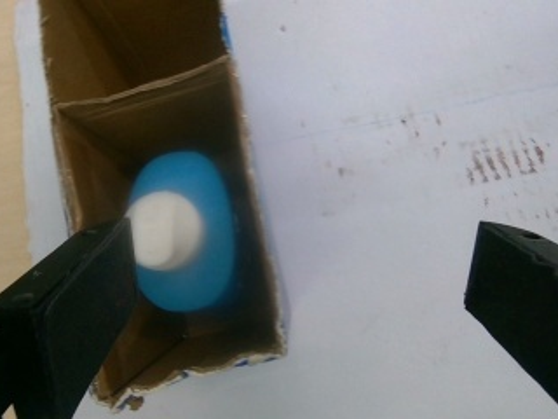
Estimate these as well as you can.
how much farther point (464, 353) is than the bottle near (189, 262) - 17 centimetres.
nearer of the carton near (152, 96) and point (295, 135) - The carton near (152, 96).
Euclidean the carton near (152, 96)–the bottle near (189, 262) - 10 centimetres.
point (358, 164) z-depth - 36 centimetres.
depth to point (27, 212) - 37 centimetres.
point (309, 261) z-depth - 34 centimetres.
